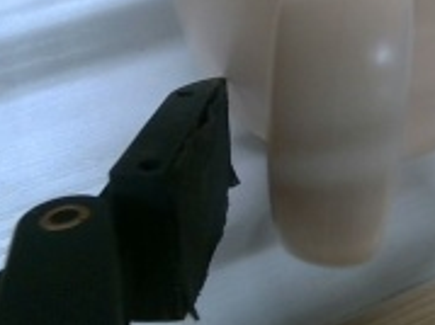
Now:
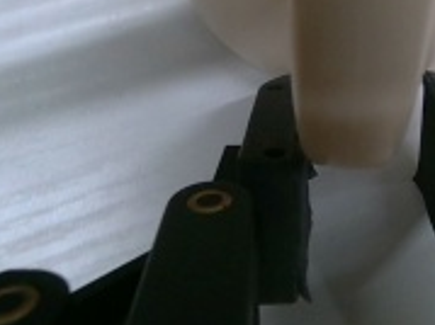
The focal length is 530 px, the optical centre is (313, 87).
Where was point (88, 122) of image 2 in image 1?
[116, 73]
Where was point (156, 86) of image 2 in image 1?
[174, 42]
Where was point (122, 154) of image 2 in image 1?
[146, 97]
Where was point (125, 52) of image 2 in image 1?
[145, 15]
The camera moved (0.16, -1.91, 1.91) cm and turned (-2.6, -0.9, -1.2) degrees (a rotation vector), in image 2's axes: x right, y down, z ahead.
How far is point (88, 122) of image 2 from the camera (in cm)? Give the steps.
Match in image 1: (116, 73)
Lens distortion: small
Corrected for the turn = (116, 73) rotated by (2.6, 0.9, 1.2) degrees = (126, 45)
Shift in y = 45 - 122 = -77 px
Pixels from centre = 45 - 87 = -42 px
Depth = (focal length × move down - pixels from centre × move ahead) / shift = (530 × (-1.91) - (-42) × 1.91) / (-77) = (-1012.3 - (-80.22)) / (-77) = -932.08 / (-77) = 12.1 cm
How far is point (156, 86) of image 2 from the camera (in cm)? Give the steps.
Match in image 1: (174, 42)
Lens distortion: small
Corrected for the turn = (174, 42) rotated by (2.6, 0.9, 1.2) degrees = (183, 15)
Shift in y = 15 - 86 = -71 px
Pixels from centre = 15 - 87 = -72 px
Depth = (focal length × move down - pixels from centre × move ahead) / shift = (530 × (-1.91) - (-72) × 1.91) / (-71) = (-1012.3 - (-137.52)) / (-71) = -874.78 / (-71) = 12.3 cm
